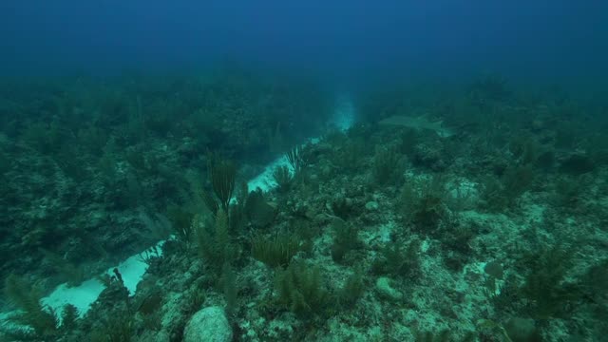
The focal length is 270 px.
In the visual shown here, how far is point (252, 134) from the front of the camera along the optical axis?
1222cm

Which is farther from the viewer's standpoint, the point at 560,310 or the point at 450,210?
the point at 450,210

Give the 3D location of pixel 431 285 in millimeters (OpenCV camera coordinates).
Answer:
(1796, 1609, 3830)

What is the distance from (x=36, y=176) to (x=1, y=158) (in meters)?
0.91

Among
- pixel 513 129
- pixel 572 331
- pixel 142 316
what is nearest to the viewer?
pixel 572 331

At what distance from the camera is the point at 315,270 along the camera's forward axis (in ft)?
10.8

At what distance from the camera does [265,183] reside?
369 inches

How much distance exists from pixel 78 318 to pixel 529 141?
11.0 m

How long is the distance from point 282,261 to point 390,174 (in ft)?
12.9

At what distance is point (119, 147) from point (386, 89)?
70.7 feet

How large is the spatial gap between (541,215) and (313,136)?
11.4 meters

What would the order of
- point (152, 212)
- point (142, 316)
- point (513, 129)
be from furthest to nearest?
point (513, 129)
point (152, 212)
point (142, 316)

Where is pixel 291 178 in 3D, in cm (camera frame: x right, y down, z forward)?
(-39, 22, 838)

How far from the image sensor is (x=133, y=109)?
40.8ft

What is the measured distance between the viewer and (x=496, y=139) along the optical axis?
32.5 feet

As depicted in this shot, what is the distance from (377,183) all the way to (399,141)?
3652 mm

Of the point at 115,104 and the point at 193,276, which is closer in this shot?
the point at 193,276

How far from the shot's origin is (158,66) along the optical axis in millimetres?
33250

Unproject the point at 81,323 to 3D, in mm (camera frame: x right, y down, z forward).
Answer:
(-3369, 2306, 4121)

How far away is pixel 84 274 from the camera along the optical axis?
19.5 ft

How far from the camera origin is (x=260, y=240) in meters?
4.12

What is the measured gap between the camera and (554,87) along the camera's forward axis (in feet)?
76.3

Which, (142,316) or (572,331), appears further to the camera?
(142,316)
